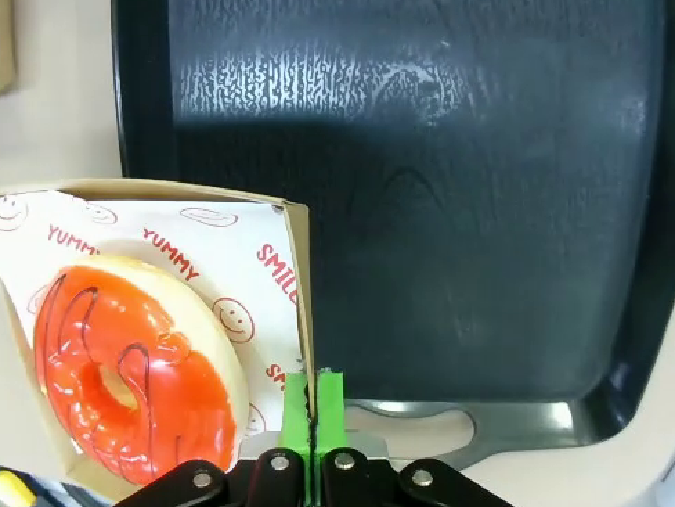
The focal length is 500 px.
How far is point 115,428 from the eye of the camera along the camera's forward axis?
16.1cm

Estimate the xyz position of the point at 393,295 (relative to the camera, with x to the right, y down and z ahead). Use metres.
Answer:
(0.030, 0.022, 0.264)

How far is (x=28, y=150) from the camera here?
9.77 inches

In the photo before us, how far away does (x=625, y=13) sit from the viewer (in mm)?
203

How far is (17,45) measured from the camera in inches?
8.86

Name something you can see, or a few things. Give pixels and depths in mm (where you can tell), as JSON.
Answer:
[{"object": "box wall", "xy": [302, 270]}, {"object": "red donut", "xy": [130, 367], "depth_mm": 148}]

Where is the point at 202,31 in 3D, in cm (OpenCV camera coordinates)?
(-6.3, -10.6, 21.7)

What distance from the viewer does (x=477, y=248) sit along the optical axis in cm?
25.2

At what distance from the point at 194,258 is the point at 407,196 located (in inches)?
5.00

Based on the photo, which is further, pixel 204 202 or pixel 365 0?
pixel 365 0

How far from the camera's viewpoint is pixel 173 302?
0.14m

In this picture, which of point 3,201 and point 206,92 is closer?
point 3,201

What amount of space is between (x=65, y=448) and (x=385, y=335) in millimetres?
174

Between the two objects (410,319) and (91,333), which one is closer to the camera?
(91,333)

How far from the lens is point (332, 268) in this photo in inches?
10.20

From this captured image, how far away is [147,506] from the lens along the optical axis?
0.08 meters

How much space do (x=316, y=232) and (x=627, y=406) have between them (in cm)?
21.5

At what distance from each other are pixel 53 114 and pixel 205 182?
0.329 ft
